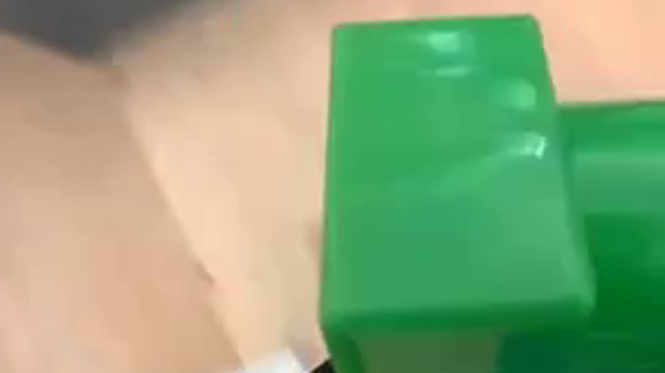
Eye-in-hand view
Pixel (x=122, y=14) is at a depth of 13.2 in.
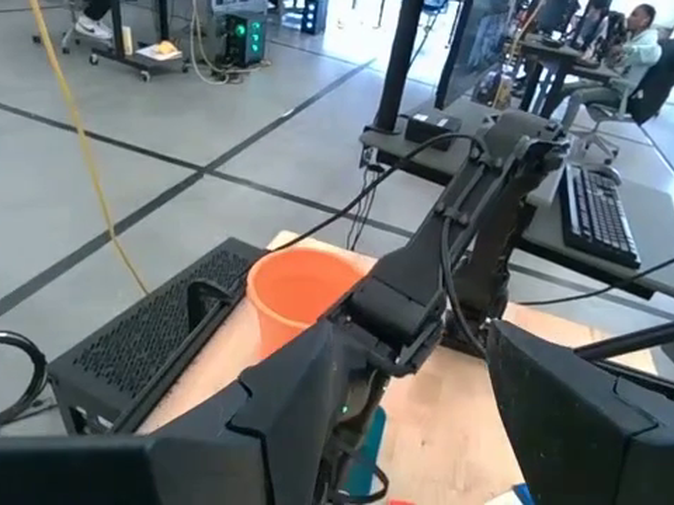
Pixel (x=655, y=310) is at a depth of 92.1 in.
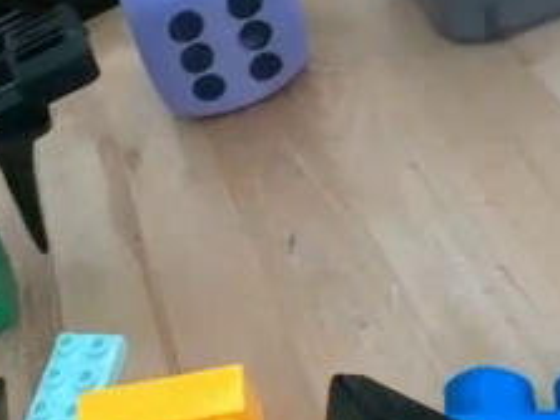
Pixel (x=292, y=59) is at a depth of 16.4 in.
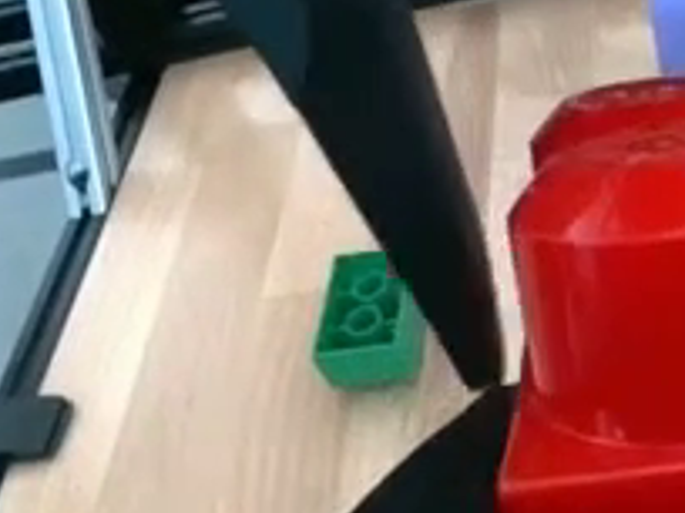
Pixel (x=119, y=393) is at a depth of 17.5 in.
